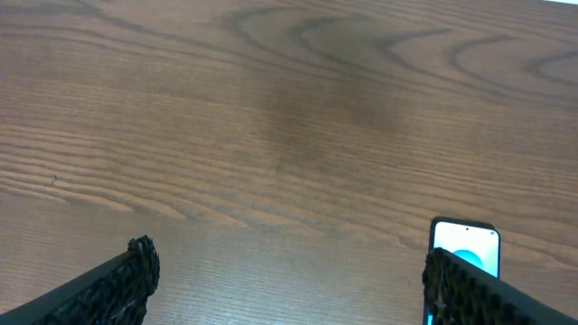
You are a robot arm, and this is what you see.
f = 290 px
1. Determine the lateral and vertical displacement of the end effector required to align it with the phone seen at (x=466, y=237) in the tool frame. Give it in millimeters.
It's 195 mm to the right and 144 mm down.
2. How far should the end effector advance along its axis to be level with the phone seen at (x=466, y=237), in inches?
Roughly 7.2 in.
